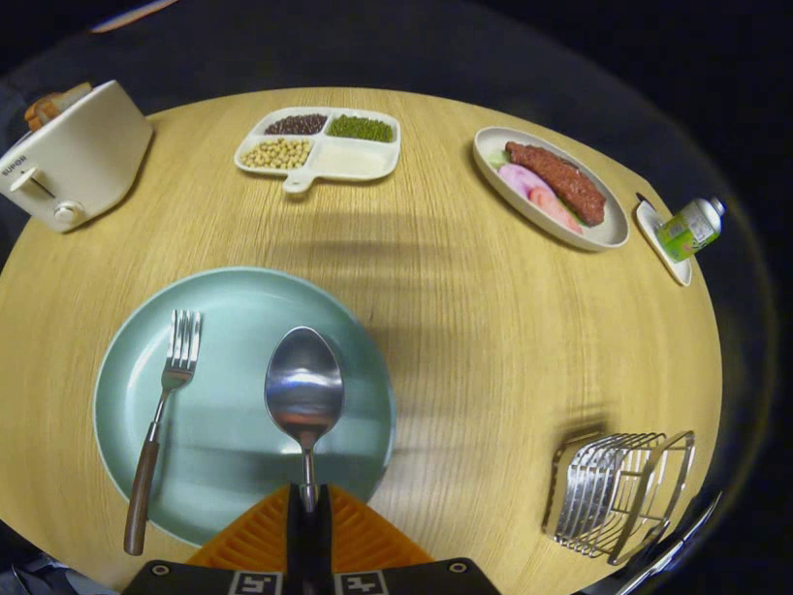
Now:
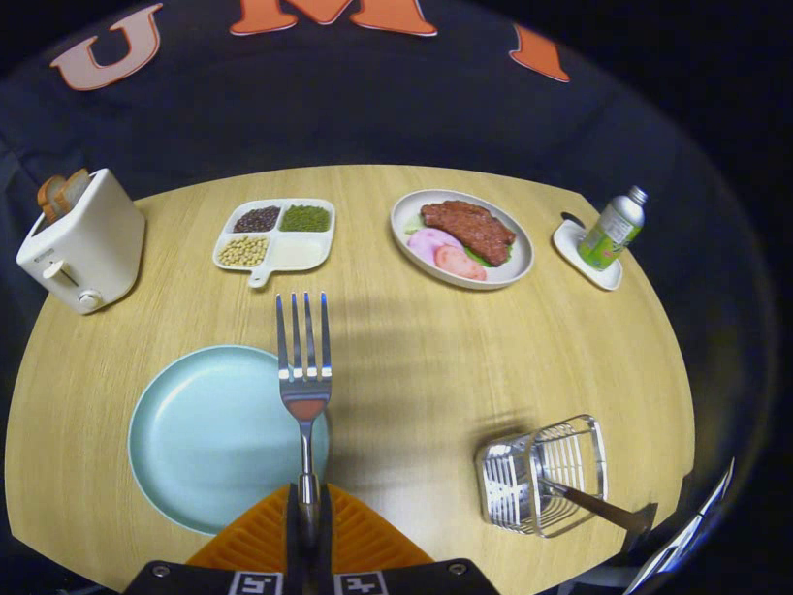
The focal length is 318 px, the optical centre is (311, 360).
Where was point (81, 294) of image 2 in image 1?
[58, 206]
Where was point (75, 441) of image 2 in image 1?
[38, 394]
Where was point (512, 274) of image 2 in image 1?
[608, 239]
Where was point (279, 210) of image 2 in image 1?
[326, 118]
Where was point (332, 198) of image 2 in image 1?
[392, 115]
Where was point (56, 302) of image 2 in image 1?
[36, 226]
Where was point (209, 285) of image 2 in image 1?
[226, 191]
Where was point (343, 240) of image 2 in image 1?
[411, 158]
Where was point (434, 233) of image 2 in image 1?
[524, 172]
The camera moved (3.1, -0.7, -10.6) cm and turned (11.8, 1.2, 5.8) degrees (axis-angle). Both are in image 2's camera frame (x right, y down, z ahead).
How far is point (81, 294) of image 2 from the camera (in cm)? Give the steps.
Match in image 1: (58, 206)
Lens distortion: too large to triangulate
Depth ≈ 34.5 cm
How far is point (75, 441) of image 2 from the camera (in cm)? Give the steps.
Match in image 1: (38, 394)
Lens distortion: too large to triangulate
Depth ≈ 31.9 cm
